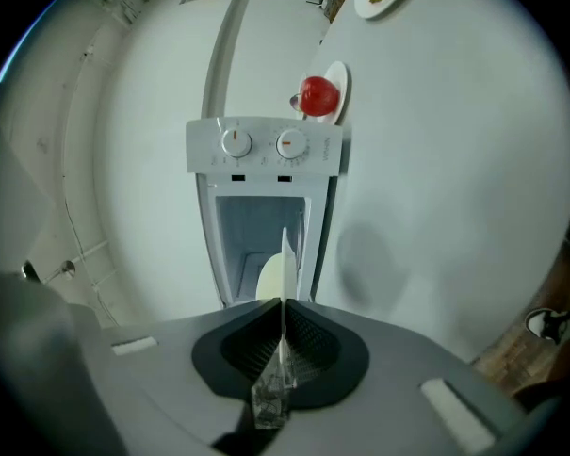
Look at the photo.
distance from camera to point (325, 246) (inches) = 12.3
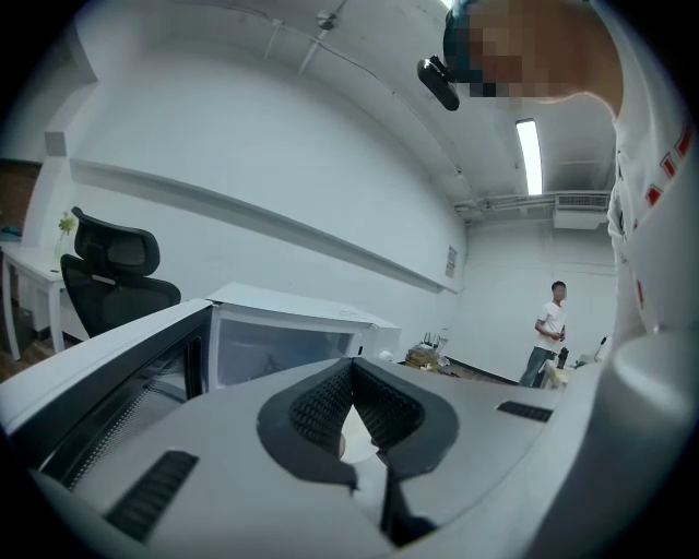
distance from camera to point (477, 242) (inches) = 112.4
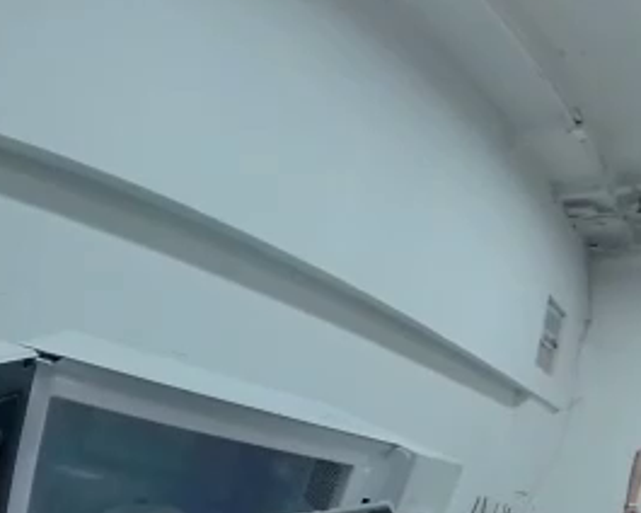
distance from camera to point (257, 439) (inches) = 10.6
